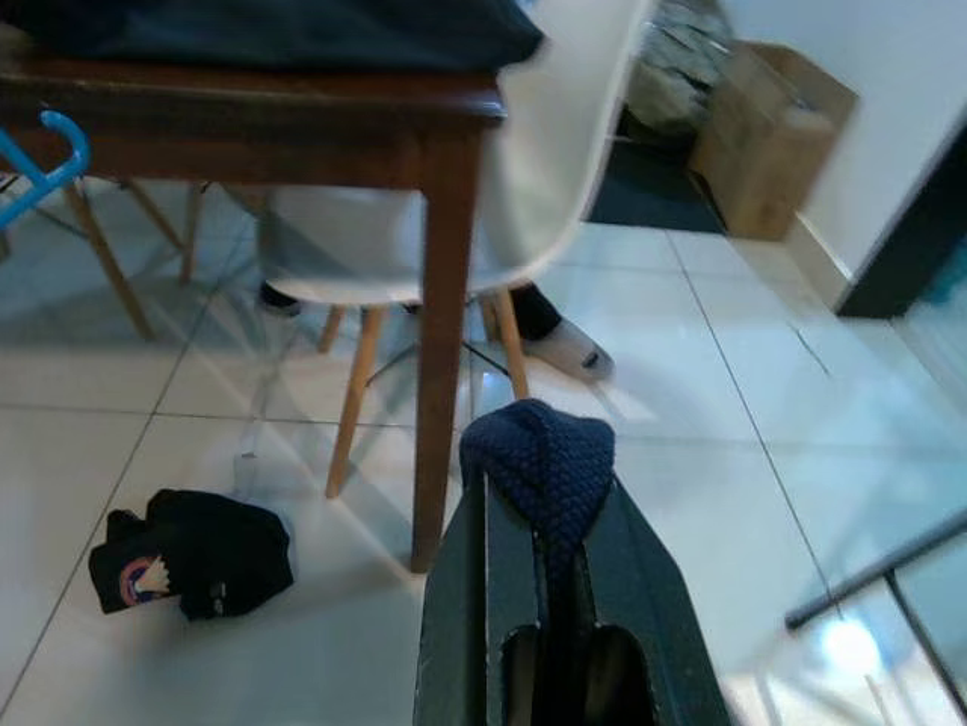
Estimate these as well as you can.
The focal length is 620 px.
[request] Before I pick it up, is the cloth at x=206, y=548 wider than 40 centimeters?
A) No
B) Yes
[reply] A
[request] How long is the cloth at x=206, y=548, as best you can tell?
A) 15.9 centimeters
B) 27.0 centimeters
[reply] B
